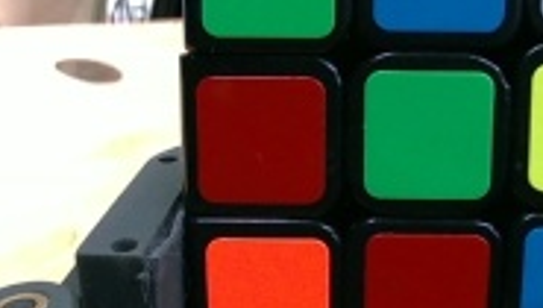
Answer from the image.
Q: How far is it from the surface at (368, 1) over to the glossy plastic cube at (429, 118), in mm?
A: The distance is about 16 mm.
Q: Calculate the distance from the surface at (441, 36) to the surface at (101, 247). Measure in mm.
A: approx 47 mm
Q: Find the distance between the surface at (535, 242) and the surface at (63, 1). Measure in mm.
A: The distance is about 1970 mm.
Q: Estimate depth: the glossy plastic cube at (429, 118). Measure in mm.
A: I'd say 77 mm.
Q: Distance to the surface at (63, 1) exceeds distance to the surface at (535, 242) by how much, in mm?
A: 1817 mm.
